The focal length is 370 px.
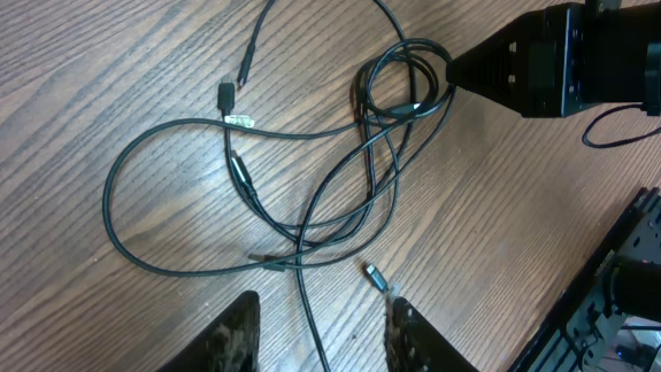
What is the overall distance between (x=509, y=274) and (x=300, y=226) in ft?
0.827

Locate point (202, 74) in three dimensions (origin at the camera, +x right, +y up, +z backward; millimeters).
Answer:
(-104, 91, -302)

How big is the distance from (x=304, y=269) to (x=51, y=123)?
0.223 metres

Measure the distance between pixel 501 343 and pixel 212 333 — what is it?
0.427 m

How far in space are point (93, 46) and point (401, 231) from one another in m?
0.303

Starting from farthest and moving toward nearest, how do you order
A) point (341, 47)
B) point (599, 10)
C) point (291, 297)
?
1. point (341, 47)
2. point (291, 297)
3. point (599, 10)

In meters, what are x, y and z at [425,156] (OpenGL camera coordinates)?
(0.097, 0.030, -0.380)

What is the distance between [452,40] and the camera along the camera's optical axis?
0.396 meters

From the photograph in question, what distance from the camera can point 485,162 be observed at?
40.9 centimetres

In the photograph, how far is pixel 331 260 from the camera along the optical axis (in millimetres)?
340

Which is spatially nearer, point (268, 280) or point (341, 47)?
point (268, 280)

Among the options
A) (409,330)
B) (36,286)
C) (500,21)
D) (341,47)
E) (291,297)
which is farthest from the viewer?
(500,21)

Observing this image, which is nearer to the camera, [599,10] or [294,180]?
[599,10]

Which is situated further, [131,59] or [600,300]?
[600,300]

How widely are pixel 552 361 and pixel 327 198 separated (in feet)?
1.040

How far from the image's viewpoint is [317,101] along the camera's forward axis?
33.8 cm

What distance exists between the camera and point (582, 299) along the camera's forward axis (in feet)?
1.397

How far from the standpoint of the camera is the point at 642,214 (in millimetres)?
475

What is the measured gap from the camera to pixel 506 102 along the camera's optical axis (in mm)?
269

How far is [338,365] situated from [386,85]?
10.54 inches

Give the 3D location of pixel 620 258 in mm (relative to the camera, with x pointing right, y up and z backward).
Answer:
(347, -87, -446)

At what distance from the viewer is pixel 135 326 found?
280 millimetres

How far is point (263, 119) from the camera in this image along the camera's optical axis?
0.320m
